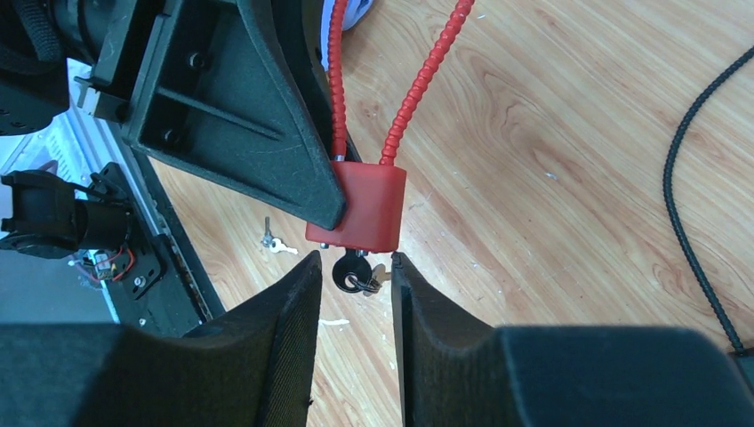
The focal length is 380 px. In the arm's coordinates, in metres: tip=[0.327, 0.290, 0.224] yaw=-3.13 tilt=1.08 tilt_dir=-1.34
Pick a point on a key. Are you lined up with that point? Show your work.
Key: at (278, 246)
Going straight down, the gripper lands at: (358, 261)
Gap right in the picture ≈ -0.195 m
Gap up in the picture ≈ 0.028 m
Picture right, in the arm's axes = (cos(yaw), sin(yaw)) = (cos(-3.13), sin(-3.13)) = (-1.000, -0.012)
Picture up, in the arm's axes = (-sin(yaw), cos(yaw)) = (0.012, -1.000)
Move = gap right × picture right + gap up × picture up = -0.195 × (-1.000, -0.012) + 0.028 × (0.012, -1.000) = (0.195, -0.026) m
New position = tip + move = (0.327, 0.290) + (0.195, -0.026) = (0.522, 0.264) m
Distance to move = √(0.195² + (-0.026)²) = 0.197 m
Lined up (within 0.02 m)? 0.197 ≥ 0.02, so no
